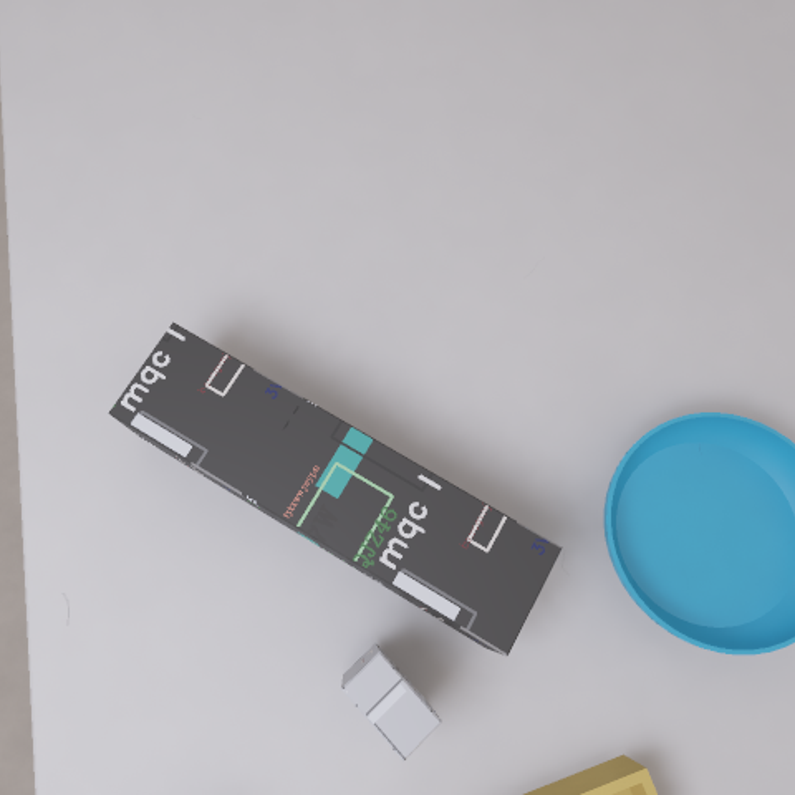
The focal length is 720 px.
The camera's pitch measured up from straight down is 16 degrees.
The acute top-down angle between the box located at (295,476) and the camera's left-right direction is 30 degrees.
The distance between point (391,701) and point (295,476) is 96 mm.
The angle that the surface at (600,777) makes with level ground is 89 degrees.
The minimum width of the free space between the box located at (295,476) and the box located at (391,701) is 24 mm.
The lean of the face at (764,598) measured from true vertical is 90 degrees.
